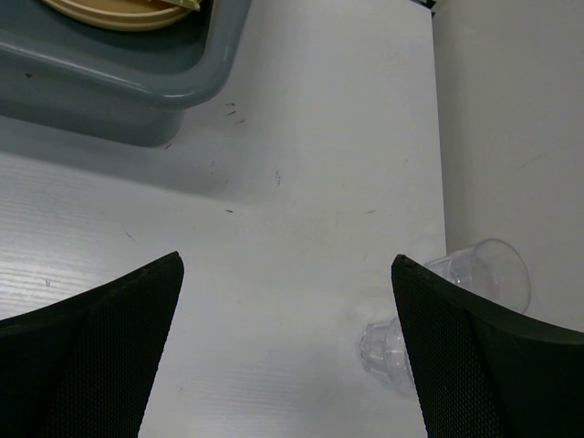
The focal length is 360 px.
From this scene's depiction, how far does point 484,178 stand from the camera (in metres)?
0.453

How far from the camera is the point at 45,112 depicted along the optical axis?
0.957 feet

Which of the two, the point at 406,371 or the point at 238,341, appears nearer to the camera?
the point at 406,371

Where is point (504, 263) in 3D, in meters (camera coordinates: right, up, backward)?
(0.223, -0.051, -0.389)

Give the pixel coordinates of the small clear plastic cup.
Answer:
(495, 273)

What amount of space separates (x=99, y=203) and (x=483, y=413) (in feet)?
1.090

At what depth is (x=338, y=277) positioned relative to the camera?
38.8cm

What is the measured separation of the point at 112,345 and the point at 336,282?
1.005 ft

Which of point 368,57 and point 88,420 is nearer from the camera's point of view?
point 88,420

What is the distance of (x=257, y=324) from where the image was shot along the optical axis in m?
0.342

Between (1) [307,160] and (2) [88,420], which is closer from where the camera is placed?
(2) [88,420]

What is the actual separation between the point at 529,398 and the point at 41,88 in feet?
1.037

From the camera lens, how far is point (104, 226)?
31.6cm

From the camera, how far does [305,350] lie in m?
0.352

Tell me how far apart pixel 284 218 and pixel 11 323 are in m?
0.310

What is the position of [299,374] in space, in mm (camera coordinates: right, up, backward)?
(0, -152, -344)

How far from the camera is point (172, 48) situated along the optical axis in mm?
380

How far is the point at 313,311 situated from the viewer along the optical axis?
367mm
